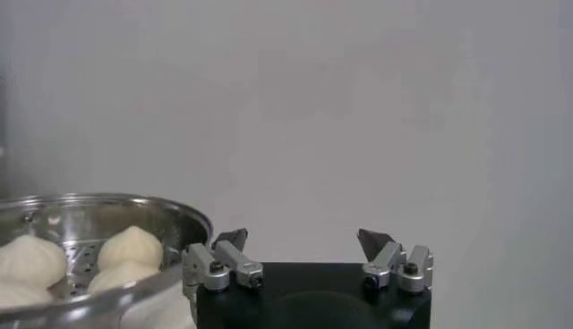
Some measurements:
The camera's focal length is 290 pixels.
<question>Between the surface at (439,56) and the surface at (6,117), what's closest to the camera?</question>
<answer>the surface at (439,56)</answer>
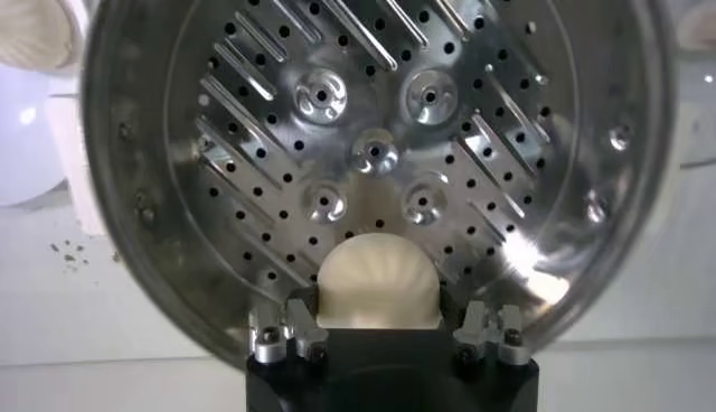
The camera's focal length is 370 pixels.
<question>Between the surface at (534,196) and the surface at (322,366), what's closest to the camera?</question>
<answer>the surface at (322,366)</answer>
